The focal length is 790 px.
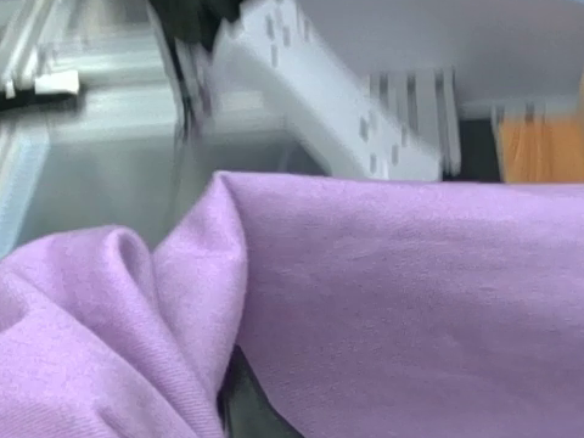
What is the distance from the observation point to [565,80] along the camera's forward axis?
2.948ft

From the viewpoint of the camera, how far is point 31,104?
0.95 metres

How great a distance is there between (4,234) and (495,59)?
565 mm

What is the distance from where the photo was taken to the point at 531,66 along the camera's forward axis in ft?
2.92

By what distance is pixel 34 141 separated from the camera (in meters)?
0.91

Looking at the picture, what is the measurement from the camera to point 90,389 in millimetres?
91

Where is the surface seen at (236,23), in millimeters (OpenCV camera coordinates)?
(-43, -143, 585)

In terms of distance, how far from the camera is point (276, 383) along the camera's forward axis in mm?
172

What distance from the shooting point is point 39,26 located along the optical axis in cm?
106.7

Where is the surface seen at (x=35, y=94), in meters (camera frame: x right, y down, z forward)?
(-0.320, -0.155, 0.955)

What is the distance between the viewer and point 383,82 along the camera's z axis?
0.90 metres

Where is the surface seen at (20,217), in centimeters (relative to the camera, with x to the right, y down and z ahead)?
(-29.9, -0.2, 83.2)

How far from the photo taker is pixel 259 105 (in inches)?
35.59
